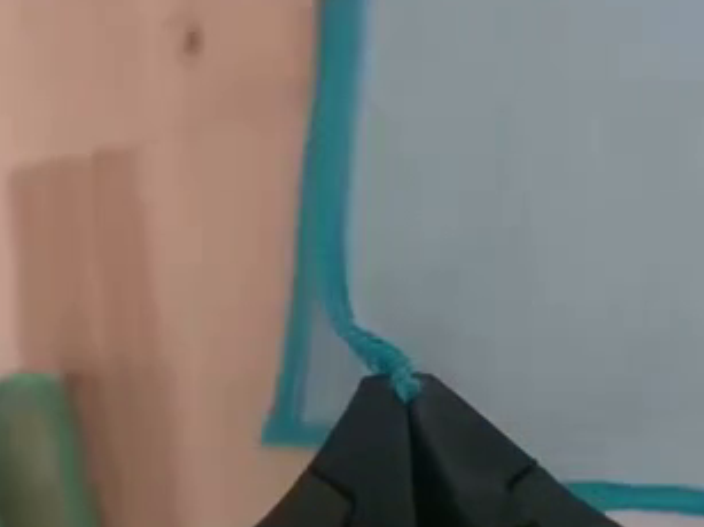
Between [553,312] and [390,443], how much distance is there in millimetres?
100

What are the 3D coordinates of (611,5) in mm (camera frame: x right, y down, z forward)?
(60, -60, 177)

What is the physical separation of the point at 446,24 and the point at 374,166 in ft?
0.126

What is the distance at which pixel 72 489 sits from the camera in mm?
178

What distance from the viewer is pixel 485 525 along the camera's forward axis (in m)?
0.065

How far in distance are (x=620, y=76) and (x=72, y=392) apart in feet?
0.506

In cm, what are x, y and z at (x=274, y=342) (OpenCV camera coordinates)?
(-1.9, 1.9, 18.0)

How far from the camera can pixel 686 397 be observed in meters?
0.167

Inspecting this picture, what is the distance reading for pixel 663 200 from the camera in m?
0.172

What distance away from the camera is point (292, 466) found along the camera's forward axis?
0.580 ft

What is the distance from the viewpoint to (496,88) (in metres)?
0.179

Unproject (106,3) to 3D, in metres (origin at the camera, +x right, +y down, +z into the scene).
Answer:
(-0.065, -0.069, 0.194)

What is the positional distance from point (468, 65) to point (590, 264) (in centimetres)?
5.5

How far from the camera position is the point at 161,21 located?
191 millimetres

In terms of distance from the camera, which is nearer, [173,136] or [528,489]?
[528,489]

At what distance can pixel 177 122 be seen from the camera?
188mm

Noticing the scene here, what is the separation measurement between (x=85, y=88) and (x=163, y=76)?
22 mm

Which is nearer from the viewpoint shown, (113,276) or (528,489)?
(528,489)

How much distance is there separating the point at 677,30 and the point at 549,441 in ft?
0.324

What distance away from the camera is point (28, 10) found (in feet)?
0.645
